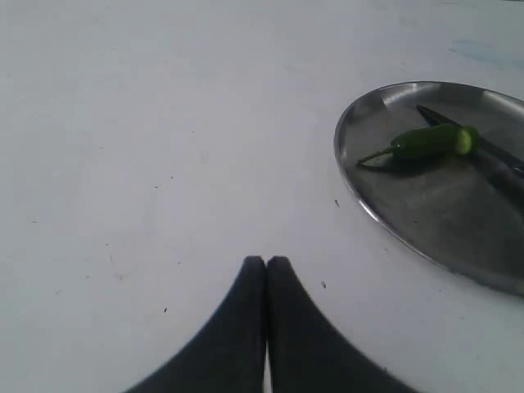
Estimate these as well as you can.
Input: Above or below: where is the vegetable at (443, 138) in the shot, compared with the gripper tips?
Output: Above
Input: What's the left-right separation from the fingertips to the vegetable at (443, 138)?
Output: Right by 0.160 metres
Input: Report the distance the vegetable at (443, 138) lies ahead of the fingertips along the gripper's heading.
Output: About 0.247 metres
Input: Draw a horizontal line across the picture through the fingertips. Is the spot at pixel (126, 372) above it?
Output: No
